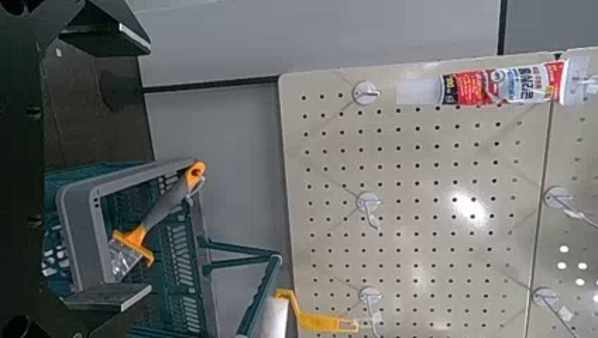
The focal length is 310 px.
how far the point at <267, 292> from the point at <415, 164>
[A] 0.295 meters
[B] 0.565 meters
A
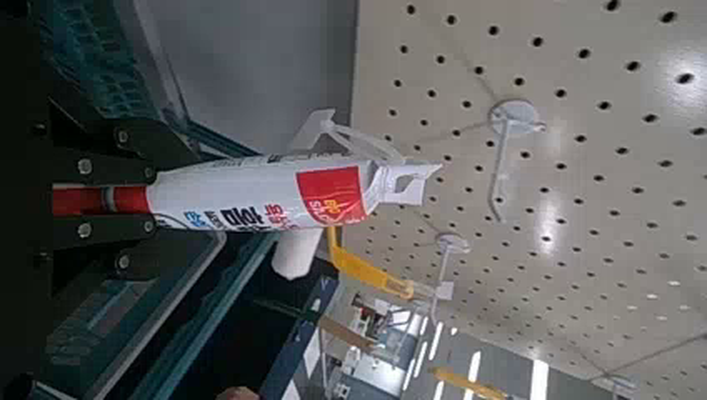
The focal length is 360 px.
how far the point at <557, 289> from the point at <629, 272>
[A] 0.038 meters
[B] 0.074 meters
B
